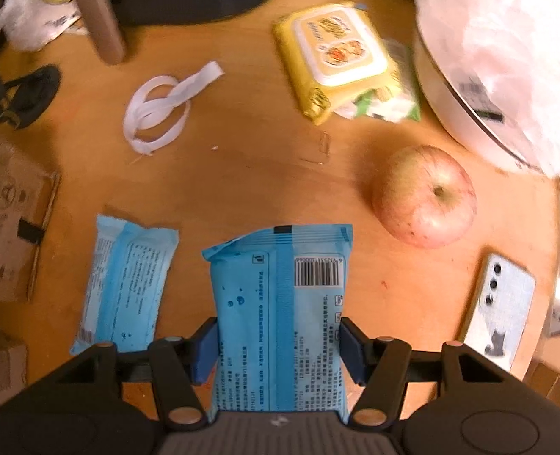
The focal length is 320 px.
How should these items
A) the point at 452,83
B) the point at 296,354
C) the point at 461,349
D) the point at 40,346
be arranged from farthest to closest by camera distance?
1. the point at 40,346
2. the point at 452,83
3. the point at 296,354
4. the point at 461,349

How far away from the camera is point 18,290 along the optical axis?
0.21 meters

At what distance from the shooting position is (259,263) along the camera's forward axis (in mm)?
122

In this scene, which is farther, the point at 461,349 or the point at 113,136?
the point at 113,136

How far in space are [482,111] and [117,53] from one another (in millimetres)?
310

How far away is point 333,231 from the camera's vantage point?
124 millimetres

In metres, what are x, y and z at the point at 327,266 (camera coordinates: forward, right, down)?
(0.121, 0.019, 0.015)

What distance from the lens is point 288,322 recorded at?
0.391ft

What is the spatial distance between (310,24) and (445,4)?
12.9 centimetres

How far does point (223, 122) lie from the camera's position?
0.869ft

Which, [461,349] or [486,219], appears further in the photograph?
[486,219]

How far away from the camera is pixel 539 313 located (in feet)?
0.79

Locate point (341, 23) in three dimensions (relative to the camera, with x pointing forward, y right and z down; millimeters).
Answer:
(233, 54, -183)

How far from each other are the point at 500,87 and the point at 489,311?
195mm

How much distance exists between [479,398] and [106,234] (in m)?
0.26

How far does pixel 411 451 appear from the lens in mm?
42

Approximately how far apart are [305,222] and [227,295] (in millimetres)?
139

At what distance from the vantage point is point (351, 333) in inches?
4.21

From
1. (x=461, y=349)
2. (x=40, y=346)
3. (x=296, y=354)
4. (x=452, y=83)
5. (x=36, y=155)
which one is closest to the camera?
(x=461, y=349)

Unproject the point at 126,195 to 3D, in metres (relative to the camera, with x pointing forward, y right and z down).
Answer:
(0.253, -0.135, -0.030)

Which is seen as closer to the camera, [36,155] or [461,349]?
[461,349]

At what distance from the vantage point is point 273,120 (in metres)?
0.27

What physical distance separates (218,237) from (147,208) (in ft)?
0.22
